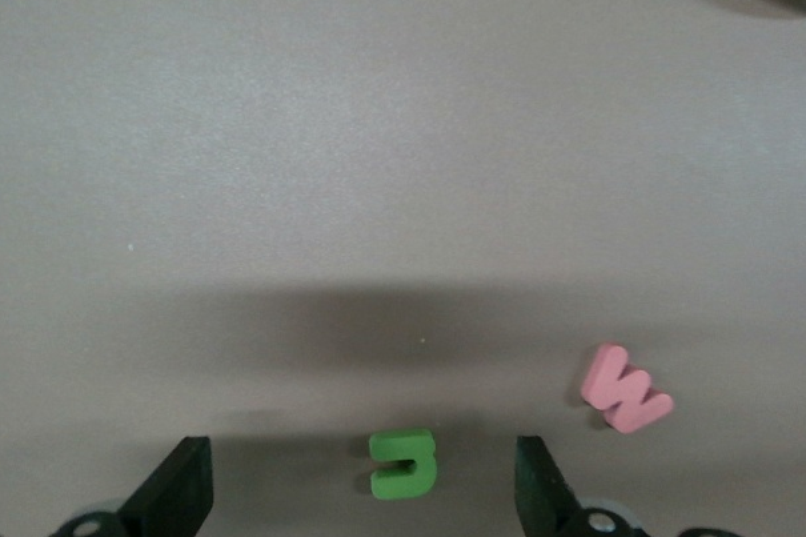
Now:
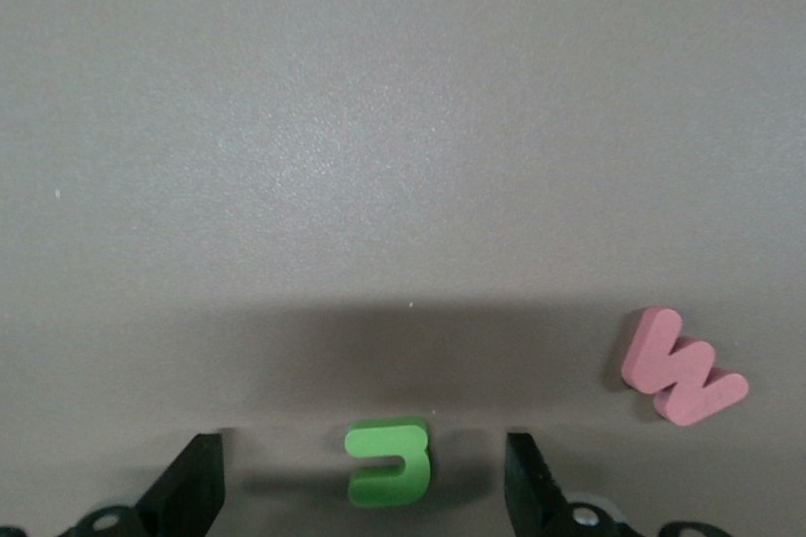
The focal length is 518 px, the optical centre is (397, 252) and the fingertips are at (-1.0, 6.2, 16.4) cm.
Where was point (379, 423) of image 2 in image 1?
[396, 434]
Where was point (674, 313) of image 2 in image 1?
[622, 349]
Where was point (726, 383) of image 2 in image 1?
[657, 400]
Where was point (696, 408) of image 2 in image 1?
[635, 420]
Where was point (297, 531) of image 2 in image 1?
[305, 517]
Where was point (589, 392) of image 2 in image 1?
[556, 407]
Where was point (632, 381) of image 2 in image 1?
[589, 400]
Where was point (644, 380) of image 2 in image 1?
[598, 399]
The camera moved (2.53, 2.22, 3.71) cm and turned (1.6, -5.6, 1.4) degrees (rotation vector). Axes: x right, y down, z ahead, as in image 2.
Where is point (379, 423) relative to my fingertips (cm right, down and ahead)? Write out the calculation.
Match in image 1: (396, 434)
Lens distortion: small
Without the rotation = (396, 434) rotated by (-1.6, 5.6, -1.4) degrees = (452, 451)
Disparity in x = 452 - 379 = 73 px
Pixels from centre = 452 - 397 = 55 px
Depth = (focal length * move right - pixels from centre * move ahead) / disparity = (518 * 2.53 - 55 * 3.71) / 73 = (1310.54 - 204.05) / 73 = 1106.49 / 73 = 15.2 cm
Right of the camera = (x - centre x) * depth / focal length = (379 - 397) * 15.2 / 518 = -0.5 cm
Down from the camera = (y - centre y) * depth / focal length = (423 - 252) * 15.2 / 518 = 5.0 cm
From the fingertips = (right, down, depth) - fingertips = (-0.5, 5.0, 15.2) - (-1.0, 6.2, 16.4) = (0.5, -1.2, -1.2) cm
Between the fingers? maybe
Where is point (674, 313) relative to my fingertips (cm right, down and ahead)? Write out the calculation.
Match in image 1: (622, 349)
Lens distortion: small
Without the rotation = (622, 349) rotated by (-1.6, 5.6, -1.4) degrees = (689, 363)
Disparity in y = 363 - 313 = 50 px
Pixels from centre = 363 - 252 = 111 px
Depth = (focal length * move down - pixels from centre * move ahead) / disparity = (518 * 2.22 - 111 * 3.71) / 50 = (1149.96 - 411.81) / 50 = 738.15 / 50 = 14.8 cm
Right of the camera = (x - centre x) * depth / focal length = (674 - 397) * 14.8 / 518 = 7.9 cm
Down from the camera = (y - centre y) * depth / focal length = (313 - 252) * 14.8 / 518 = 1.7 cm
From the fingertips = (right, down, depth) - fingertips = (7.9, 1.7, 14.8) - (-1.0, 6.2, 16.4) = (8.9, -4.5, -1.6) cm
Between the fingers? no
